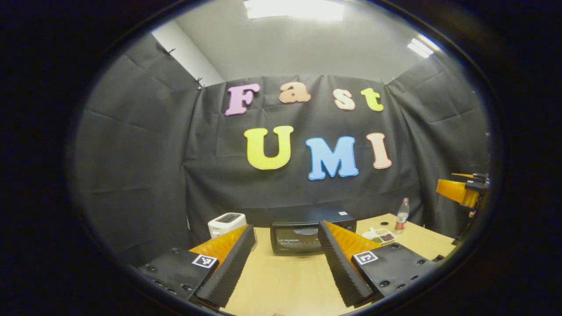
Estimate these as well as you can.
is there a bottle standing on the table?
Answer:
yes, there is
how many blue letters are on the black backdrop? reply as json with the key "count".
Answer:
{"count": 1}
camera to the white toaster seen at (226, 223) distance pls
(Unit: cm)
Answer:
The camera is 58.0cm from the white toaster seen at (226, 223).
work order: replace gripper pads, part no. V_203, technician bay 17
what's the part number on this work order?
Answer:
V_203
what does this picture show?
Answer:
a fisheye view of a gripper with dark fingers over a wooden table holding a white appliance, a black boxy device and a bottle, with colourful letters spelling "fast umi" on a black curtain behind.
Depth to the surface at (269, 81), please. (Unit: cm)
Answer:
Close to 113.0cm.
